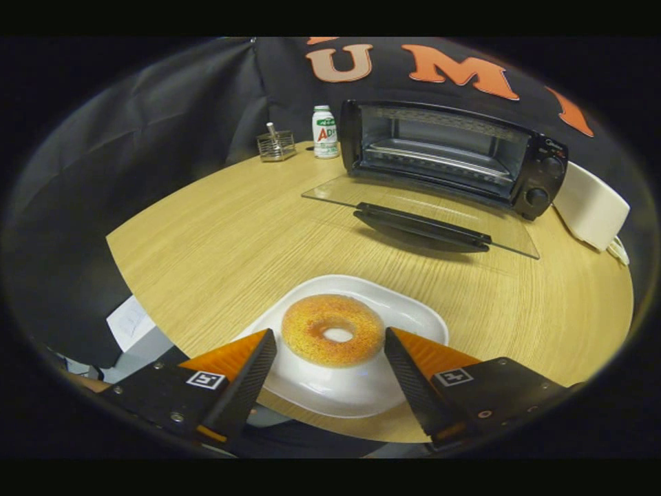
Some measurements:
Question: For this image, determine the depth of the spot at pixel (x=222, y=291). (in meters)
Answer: It's about 0.22 meters away.

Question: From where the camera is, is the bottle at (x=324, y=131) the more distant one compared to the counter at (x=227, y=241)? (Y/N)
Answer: Y

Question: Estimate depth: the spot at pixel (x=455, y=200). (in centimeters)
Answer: About 32 centimeters from the camera.

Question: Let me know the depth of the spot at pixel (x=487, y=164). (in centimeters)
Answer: Approximately 29 centimeters.

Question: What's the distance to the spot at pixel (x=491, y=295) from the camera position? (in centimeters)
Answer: Depth: 18 centimeters.

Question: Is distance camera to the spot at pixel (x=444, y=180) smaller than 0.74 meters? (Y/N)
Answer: Y

